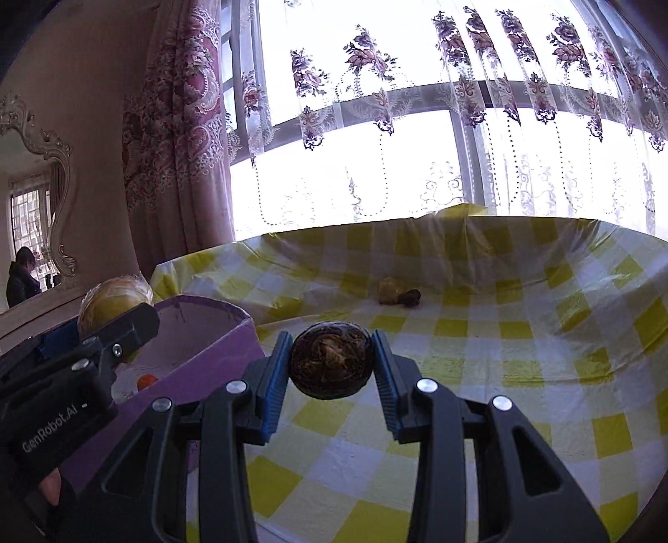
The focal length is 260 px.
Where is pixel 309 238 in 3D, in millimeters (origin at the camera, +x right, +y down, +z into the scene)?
(-57, -89, 623)

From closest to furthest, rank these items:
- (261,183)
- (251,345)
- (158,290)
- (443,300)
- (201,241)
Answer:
(251,345)
(158,290)
(443,300)
(201,241)
(261,183)

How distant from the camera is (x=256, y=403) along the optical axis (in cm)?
7.5

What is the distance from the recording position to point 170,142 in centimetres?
53.8

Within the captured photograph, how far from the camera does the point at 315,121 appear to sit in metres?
0.60

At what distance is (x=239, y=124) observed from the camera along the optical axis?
0.71 meters

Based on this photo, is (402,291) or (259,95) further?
(259,95)

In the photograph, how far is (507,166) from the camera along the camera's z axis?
440 millimetres

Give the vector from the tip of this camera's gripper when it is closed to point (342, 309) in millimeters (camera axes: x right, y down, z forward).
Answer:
(19, 35, 407)

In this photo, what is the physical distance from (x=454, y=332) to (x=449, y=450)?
1.218ft

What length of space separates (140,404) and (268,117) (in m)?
0.77

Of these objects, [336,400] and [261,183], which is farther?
[261,183]

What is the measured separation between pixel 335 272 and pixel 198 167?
1.419ft

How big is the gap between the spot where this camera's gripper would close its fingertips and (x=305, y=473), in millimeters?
164

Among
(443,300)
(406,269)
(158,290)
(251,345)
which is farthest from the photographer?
(406,269)

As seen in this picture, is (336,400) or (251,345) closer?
(251,345)

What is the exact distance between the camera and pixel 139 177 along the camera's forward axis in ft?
2.46

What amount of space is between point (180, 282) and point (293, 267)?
26.8 centimetres

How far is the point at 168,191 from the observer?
0.57 metres

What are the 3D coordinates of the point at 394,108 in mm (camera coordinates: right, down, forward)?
(160, -438, 563)

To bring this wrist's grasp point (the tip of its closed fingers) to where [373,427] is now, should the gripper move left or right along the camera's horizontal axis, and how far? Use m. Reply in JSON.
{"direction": "right", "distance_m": 0.041}

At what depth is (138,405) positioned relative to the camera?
146 mm

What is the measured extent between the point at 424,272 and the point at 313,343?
1.530 feet

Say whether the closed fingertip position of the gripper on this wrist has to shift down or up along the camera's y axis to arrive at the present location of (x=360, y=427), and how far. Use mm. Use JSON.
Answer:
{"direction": "down", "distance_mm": 125}

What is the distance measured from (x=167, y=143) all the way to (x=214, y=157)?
16.3 centimetres

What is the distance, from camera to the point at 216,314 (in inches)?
13.78

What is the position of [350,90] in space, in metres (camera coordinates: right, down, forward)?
(0.045, -0.468, 0.532)
